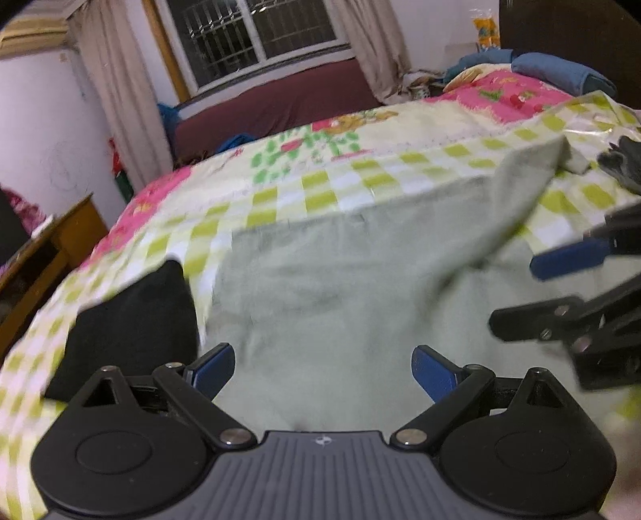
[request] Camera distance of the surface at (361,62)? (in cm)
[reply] About 179.9 cm.
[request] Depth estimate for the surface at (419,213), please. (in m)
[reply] Maybe 0.405 m.
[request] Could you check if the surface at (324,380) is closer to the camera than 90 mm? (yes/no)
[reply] no
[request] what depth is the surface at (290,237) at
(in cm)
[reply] That's 41.3 cm.
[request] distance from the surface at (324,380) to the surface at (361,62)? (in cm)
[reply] About 220.8 cm.
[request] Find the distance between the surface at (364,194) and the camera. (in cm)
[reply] Its depth is about 50.1 cm.
